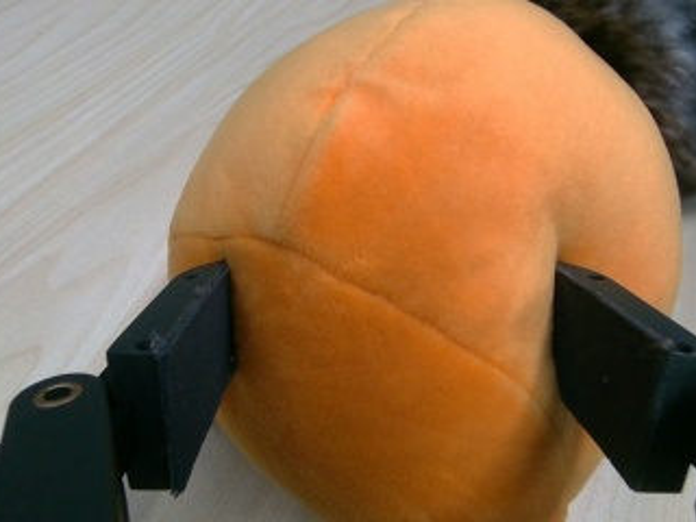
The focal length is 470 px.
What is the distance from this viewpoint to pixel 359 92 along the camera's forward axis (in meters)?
0.082

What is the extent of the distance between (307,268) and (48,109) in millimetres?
195

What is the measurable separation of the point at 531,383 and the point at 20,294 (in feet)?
0.530

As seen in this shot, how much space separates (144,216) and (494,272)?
14.7 centimetres

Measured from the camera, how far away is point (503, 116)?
0.266 feet

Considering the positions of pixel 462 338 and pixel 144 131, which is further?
pixel 144 131

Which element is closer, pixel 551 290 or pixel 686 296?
pixel 551 290

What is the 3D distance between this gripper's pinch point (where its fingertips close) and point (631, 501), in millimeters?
100

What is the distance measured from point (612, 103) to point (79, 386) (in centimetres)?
10.3

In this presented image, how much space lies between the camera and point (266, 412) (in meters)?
0.091

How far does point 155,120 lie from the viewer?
21.3cm

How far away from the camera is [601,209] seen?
0.294ft

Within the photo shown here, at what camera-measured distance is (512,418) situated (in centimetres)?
8.1

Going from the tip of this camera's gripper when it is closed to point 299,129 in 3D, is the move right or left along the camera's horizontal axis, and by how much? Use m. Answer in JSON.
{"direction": "left", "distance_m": 0.018}

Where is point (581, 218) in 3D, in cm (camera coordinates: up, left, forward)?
(0.8, -4.4, 8.8)

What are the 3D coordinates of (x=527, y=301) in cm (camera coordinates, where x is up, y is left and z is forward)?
(-0.7, -3.1, 8.2)

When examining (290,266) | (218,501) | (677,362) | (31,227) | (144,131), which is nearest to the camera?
(677,362)

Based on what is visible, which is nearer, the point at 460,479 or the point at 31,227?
the point at 460,479

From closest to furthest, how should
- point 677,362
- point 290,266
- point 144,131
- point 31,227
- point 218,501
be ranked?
1. point 677,362
2. point 290,266
3. point 218,501
4. point 31,227
5. point 144,131

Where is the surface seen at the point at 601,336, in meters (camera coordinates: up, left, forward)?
(-0.012, -0.041, 0.076)

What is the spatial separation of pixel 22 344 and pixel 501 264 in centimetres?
14.8

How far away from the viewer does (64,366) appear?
0.144 meters

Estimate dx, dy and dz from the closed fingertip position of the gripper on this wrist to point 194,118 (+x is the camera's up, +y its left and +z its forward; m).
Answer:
(0.073, 0.080, 0.104)

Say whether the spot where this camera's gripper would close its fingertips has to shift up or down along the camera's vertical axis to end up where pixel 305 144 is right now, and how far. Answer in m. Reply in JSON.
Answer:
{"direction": "up", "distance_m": 0.027}

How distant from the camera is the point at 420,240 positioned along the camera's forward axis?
79 mm

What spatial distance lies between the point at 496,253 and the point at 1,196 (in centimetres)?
19.0

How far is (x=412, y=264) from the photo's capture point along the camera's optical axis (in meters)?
0.079
